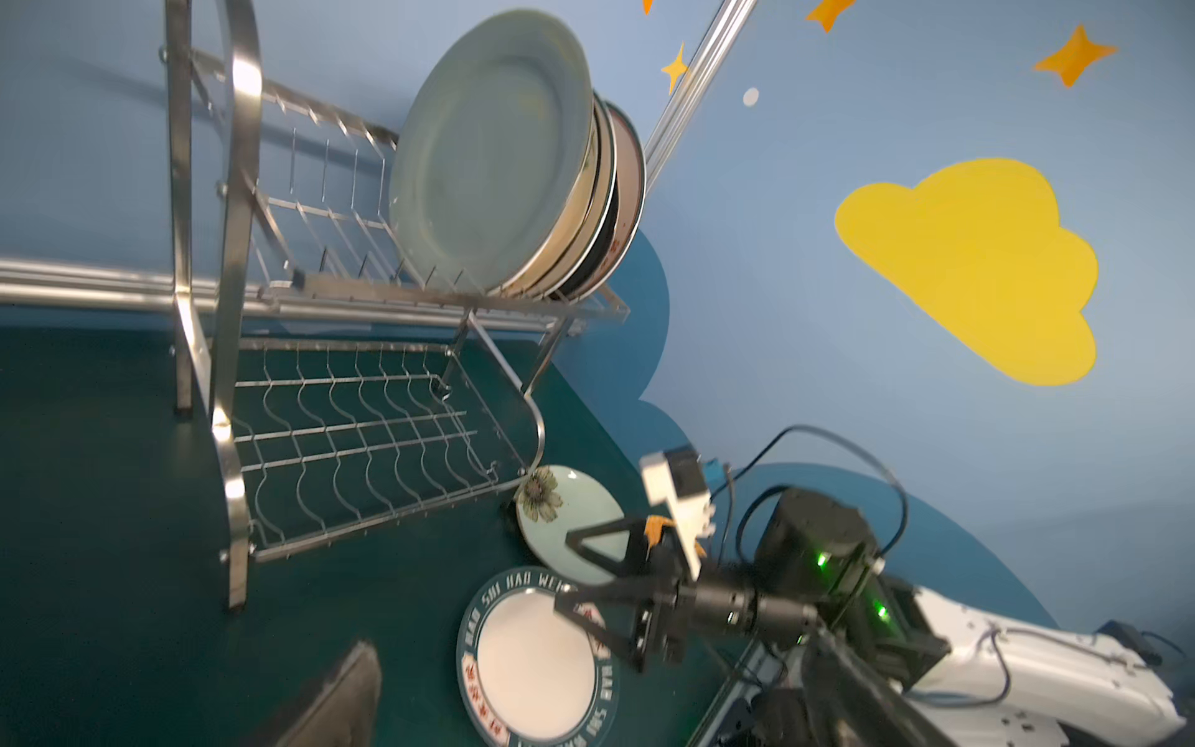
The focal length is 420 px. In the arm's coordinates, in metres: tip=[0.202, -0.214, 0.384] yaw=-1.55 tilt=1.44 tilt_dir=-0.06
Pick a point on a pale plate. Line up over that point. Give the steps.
Pale plate: pixel (495, 131)
Going straight down, the gripper lands: below the image
Gap right in the image ≈ -0.106 m
Gap up in the image ≈ 0.377 m
Image right, in the arm's axes = (cos(yaw), sin(yaw)) = (cos(-1.55), sin(-1.55)) = (0.021, -1.000)
Image up, in the arm's axes = (-sin(yaw), cos(yaw)) = (1.000, 0.021)
Move = gap right · image right + gap up · image up = -0.106 · (0.021, -1.000) + 0.377 · (1.000, 0.021) = (0.375, 0.114) m
Target = tip + move = (0.202, -0.214) + (0.375, 0.114) = (0.577, -0.100) m
Distance to move = √(0.375² + 0.114²) = 0.392 m
Lined up already (within 0.02 m)? 0.392 ≥ 0.02, so no
